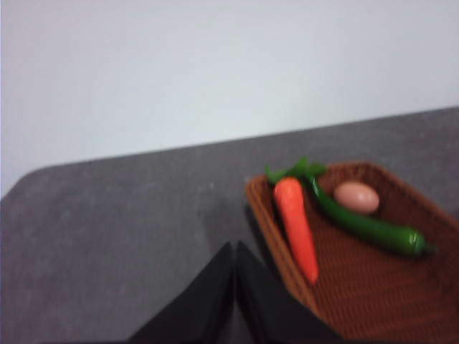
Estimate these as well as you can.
- Check whether the width of the carrot seen at 295,226 is under 5 cm. (Y/N)
- Y
- Could you estimate how far the egg seen at 356,197 is from the camera? Report lengths in cm. Roughly is fine. Reply in plain English.
- Somewhere near 43 cm.
- How far is the carrot seen at 295,226 away from the green pepper seen at 358,223? Report lengths in cm. Roughly is fine. Reply in plain English.
- Close to 8 cm.
